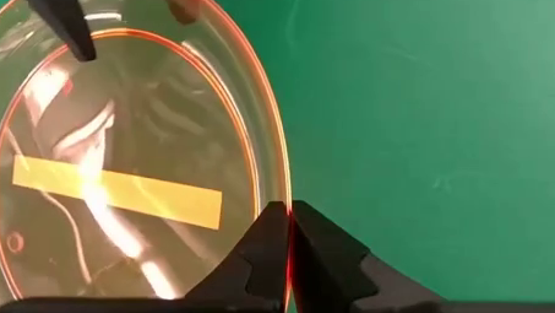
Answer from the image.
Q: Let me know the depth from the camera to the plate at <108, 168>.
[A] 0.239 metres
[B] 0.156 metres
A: [B] 0.156 metres
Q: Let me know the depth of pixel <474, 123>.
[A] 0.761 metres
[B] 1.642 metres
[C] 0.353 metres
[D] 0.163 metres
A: [D] 0.163 metres
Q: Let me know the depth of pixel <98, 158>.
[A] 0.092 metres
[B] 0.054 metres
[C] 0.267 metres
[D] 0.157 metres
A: [D] 0.157 metres
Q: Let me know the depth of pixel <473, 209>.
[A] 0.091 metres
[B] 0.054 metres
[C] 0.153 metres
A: [C] 0.153 metres
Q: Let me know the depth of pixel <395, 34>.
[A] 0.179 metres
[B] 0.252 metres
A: [A] 0.179 metres
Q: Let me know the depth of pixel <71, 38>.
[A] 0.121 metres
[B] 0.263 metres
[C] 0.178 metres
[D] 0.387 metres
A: [A] 0.121 metres
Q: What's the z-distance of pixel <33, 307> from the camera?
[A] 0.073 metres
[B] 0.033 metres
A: [B] 0.033 metres
